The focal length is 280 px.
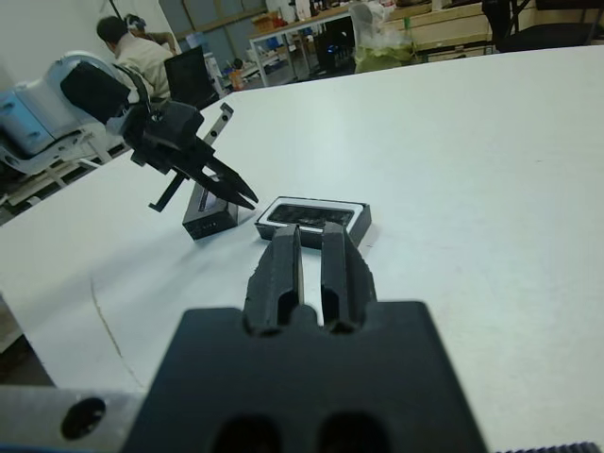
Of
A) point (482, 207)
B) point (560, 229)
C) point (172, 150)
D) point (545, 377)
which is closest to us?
point (545, 377)

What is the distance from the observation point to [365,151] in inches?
15.00

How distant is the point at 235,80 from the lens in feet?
13.084

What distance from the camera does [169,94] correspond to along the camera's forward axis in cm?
204.6

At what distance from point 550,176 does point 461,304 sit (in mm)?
168

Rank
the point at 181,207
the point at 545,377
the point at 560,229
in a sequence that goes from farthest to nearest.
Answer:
the point at 181,207 → the point at 560,229 → the point at 545,377

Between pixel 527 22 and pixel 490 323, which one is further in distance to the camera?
pixel 527 22

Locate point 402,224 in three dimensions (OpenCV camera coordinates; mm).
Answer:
(82, -16, 255)

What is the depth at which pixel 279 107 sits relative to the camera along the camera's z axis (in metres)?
0.656

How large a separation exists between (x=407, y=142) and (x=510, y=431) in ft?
1.076

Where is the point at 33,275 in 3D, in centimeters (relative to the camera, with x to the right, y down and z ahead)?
(-37.3, 4.4, 36.7)

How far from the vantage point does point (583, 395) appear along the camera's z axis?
131 millimetres

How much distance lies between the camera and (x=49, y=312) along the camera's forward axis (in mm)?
296

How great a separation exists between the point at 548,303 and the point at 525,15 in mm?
2570

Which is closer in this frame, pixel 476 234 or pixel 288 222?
pixel 476 234

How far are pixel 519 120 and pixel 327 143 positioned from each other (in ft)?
0.815

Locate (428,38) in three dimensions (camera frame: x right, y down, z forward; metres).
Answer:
(0.963, -1.678, 2.282)

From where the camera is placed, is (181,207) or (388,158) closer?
(388,158)

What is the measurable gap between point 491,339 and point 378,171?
0.223 m

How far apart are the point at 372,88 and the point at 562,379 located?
0.592m

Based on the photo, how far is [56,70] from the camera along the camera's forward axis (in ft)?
0.794

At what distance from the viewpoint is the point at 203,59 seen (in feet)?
6.918

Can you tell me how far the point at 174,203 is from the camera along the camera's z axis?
416 mm
